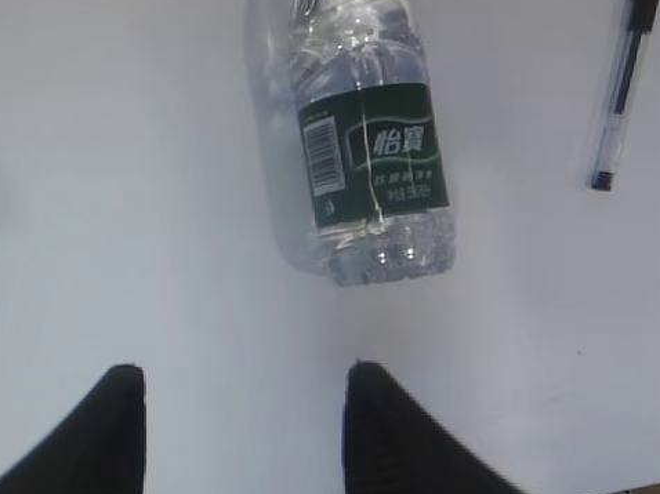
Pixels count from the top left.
Getting the fingertips onto the bottle seen at [358, 66] requires moving 5 cm to the right, 4 cm up and 19 cm forward.
